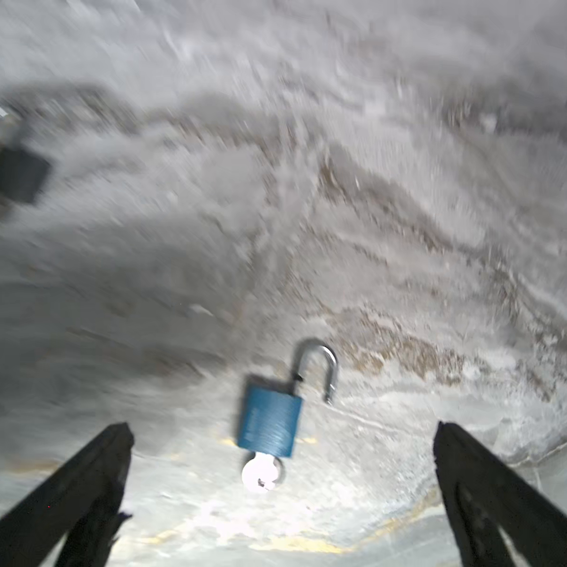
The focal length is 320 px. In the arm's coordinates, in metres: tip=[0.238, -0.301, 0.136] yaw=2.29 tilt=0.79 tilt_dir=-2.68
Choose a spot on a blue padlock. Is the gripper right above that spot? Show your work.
Blue padlock: pixel (271, 408)
Going straight down, the gripper lands at: (234, 404)
Error right in the picture ≈ 0.023 m
Error up in the picture ≈ -0.001 m
Picture right, in the arm's axes = (cos(yaw), sin(yaw)) = (cos(2.29), sin(2.29)) = (-0.659, 0.752)
Picture up, in the arm's axes = (-sin(yaw), cos(yaw)) = (-0.752, -0.659)
Move = error right · picture right + error up · picture up = 0.023 · (-0.659, 0.752) + (-0.001) · (-0.752, -0.659) = (-0.014, 0.018) m
Goal = tip + move = (0.238, -0.301) + (-0.014, 0.018) = (0.224, -0.283) m
Distance to move = √((-0.014)² + 0.018²) = 0.023 m
Lined up (within 0.02 m)? 0.023 ≥ 0.02, so no
